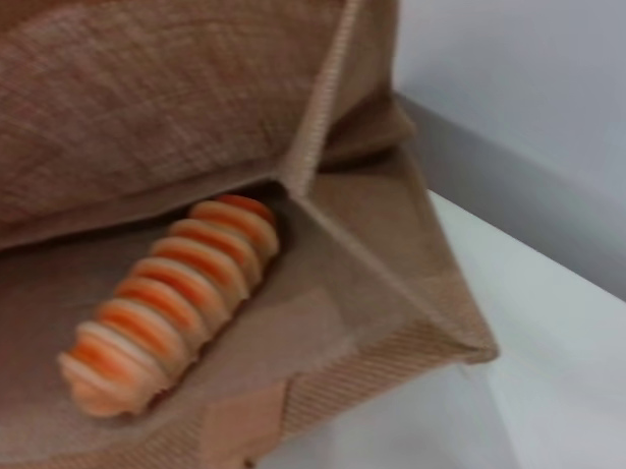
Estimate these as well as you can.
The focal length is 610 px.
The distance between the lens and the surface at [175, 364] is 11.8 in.
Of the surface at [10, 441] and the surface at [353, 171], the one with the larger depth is the surface at [353, 171].
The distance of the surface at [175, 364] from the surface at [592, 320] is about 8.4 in.
